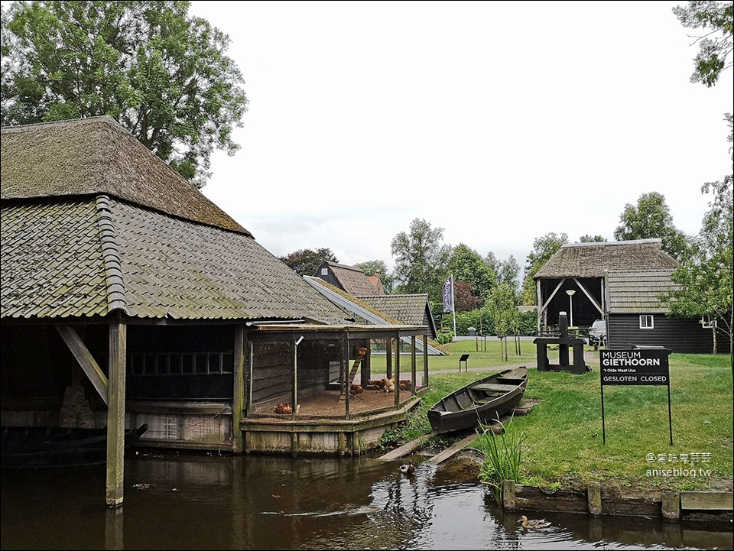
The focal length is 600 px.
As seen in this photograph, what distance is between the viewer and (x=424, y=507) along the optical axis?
9.46 meters

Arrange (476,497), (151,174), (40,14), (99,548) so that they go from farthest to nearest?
(40,14), (151,174), (476,497), (99,548)

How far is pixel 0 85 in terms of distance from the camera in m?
24.0

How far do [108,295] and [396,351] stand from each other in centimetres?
710

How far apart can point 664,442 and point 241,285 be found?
32.1 ft

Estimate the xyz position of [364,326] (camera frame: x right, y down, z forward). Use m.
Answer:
(-0.06, 1.17, 13.70)

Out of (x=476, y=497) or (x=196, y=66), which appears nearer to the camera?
(x=476, y=497)

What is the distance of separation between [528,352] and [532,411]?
17261 millimetres

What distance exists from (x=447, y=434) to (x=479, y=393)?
196cm

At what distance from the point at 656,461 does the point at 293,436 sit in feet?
22.9

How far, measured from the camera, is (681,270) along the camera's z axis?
11.2 meters

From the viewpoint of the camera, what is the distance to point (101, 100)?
906 inches

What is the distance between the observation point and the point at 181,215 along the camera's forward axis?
16.0 meters

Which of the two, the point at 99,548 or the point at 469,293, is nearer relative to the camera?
the point at 99,548

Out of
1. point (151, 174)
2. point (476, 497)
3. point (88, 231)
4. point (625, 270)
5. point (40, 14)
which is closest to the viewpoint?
point (476, 497)

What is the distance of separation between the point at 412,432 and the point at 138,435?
6.05m

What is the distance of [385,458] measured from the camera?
41.0ft

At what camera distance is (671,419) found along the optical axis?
37.5ft

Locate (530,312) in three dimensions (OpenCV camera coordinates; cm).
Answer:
(1266, 285, 4634)

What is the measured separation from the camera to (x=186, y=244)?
14695 millimetres

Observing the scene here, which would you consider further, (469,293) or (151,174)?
(469,293)

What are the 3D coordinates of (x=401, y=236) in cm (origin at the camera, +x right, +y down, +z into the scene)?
(319, -357, 5475)

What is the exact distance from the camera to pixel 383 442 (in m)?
13.4
